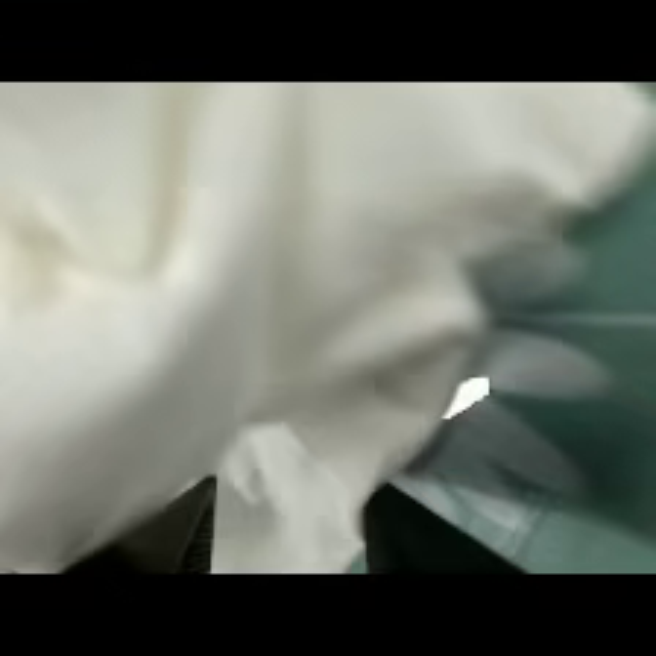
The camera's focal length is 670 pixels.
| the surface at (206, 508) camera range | 171 mm |
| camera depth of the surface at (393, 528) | 162 mm |
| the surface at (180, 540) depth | 148 mm |
